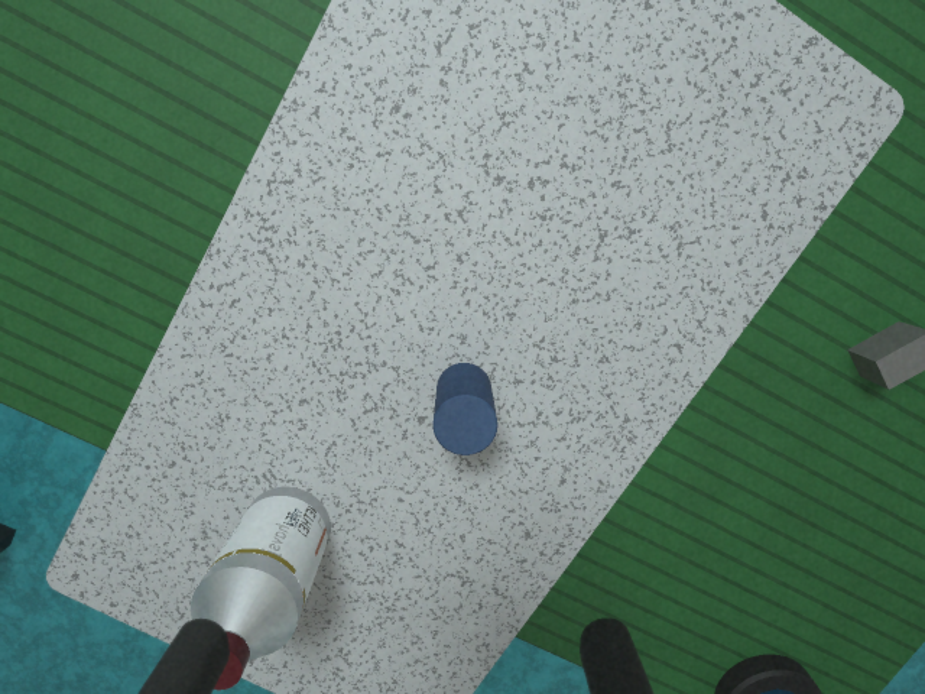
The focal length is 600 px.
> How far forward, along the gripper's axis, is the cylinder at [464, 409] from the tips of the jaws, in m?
0.272 m
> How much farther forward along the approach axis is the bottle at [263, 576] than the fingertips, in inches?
9.5 in
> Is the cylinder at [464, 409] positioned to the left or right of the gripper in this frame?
right
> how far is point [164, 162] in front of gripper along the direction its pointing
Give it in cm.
34.4 cm
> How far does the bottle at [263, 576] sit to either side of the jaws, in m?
0.115 m to the left
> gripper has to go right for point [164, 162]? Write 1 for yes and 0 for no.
0
